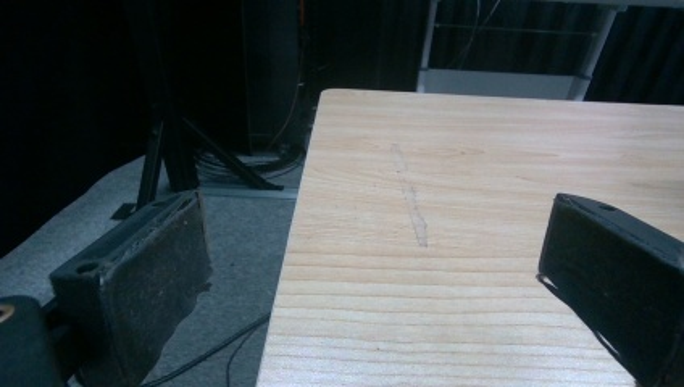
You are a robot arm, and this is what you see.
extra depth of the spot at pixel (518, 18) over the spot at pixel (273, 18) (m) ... 0.18
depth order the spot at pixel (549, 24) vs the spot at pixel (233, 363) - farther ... spot at pixel (549, 24)
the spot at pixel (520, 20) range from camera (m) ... 1.24
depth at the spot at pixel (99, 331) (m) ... 0.06
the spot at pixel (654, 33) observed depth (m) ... 1.29
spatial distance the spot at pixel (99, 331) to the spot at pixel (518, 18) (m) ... 1.50
